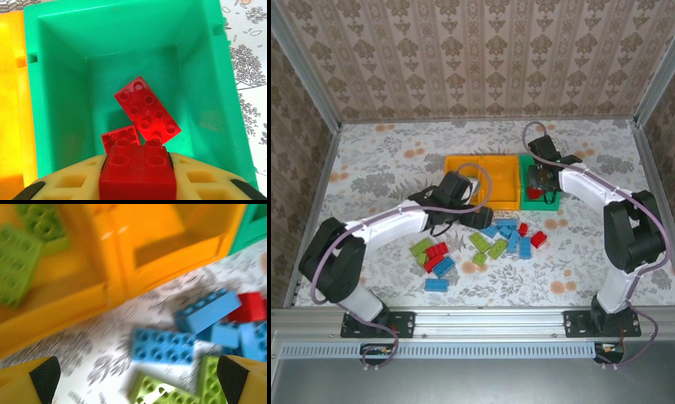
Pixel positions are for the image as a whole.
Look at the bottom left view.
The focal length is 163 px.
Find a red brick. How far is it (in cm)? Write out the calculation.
Position in the image: (250, 307)
Endpoints: (243, 293), (247, 322)
Apparent span = √((247 − 243)² + (322 − 293)²) = 29 px
True span ≈ 3.2 cm
Depth = focal length × true span / apparent span = 163 × 3.2 / 29 = 18.0 cm
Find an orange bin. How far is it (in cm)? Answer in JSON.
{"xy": [58, 314], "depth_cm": 12.3}
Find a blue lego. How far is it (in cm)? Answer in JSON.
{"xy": [164, 346], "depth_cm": 15.8}
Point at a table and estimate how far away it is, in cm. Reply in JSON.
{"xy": [83, 346], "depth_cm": 16.0}
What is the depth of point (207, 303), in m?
0.163
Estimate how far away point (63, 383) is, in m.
0.152
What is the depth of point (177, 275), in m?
0.155
